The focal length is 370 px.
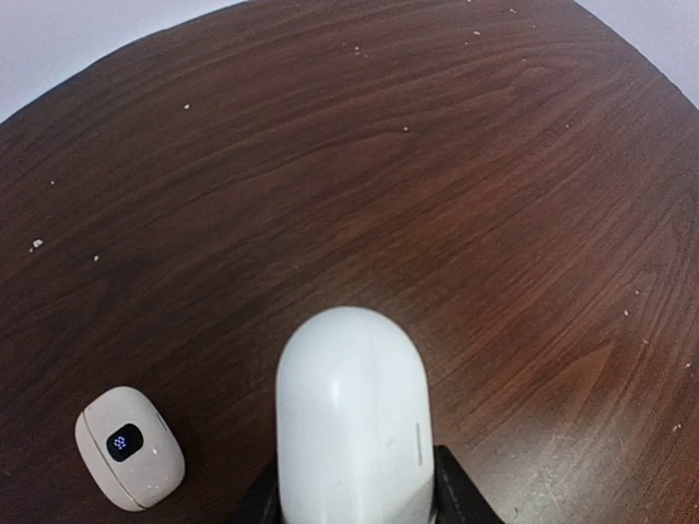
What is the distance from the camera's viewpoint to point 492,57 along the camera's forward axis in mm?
285

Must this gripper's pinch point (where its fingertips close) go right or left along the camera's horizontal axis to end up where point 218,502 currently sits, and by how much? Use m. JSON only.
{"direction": "left", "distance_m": 0.065}

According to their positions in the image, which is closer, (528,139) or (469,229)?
(469,229)

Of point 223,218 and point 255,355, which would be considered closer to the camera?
point 255,355

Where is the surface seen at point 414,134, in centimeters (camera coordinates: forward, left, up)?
(23.0, -3.7, 9.2)

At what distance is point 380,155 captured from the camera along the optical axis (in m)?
0.220

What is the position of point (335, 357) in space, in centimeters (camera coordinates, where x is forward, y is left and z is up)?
(7.3, 0.5, -1.7)

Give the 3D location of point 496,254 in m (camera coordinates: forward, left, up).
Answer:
(0.201, -0.079, 0.011)

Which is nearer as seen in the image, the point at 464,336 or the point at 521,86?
the point at 464,336

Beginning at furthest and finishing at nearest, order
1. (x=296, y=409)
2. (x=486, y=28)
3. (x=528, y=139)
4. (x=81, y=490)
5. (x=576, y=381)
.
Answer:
(x=486, y=28) > (x=528, y=139) > (x=576, y=381) > (x=81, y=490) > (x=296, y=409)

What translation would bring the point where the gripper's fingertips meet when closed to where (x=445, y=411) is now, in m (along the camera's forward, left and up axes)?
(0.071, -0.040, -0.013)

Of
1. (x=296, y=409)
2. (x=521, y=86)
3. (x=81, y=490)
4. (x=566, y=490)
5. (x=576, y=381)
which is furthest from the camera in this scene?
(x=521, y=86)

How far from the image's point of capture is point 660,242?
225 mm

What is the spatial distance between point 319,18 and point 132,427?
0.344m

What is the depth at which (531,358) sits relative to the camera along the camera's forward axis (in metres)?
0.179

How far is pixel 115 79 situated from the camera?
23.2 centimetres

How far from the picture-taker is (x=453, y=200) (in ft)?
0.696

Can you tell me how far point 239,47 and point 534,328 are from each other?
0.984ft

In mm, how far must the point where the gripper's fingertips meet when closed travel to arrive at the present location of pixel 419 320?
97

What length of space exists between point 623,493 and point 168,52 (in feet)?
1.517

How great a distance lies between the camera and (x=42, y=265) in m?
0.167

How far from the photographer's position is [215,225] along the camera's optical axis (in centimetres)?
18.9

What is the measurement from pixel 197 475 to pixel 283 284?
10.3 centimetres

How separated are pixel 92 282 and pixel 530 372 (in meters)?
0.244

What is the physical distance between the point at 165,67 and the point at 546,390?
0.354 metres

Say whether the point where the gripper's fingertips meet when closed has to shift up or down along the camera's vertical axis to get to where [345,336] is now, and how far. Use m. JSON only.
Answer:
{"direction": "up", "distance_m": 0.040}

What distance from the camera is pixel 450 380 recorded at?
0.559 feet
